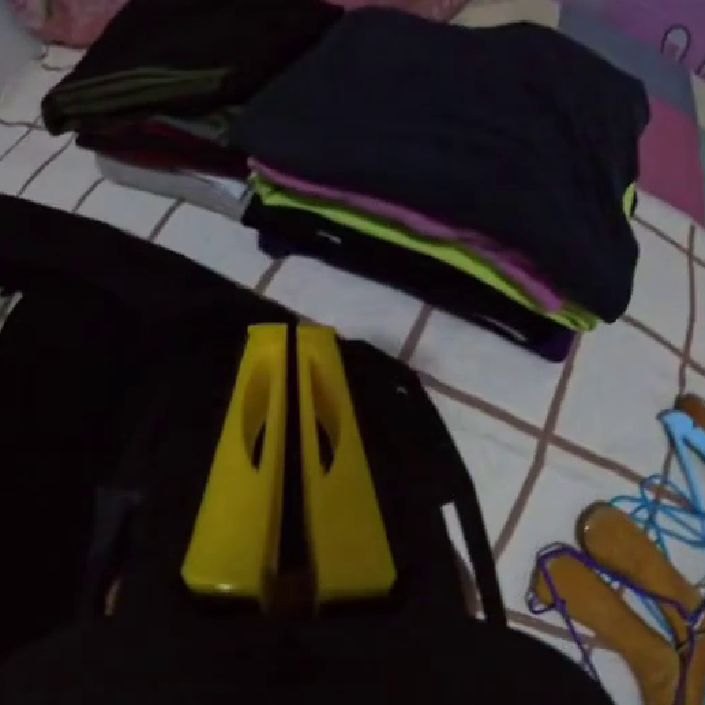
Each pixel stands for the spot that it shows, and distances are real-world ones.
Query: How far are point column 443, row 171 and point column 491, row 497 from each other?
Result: 16.1 inches
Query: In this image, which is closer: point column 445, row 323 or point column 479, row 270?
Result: point column 479, row 270
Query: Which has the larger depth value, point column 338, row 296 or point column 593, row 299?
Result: point column 338, row 296
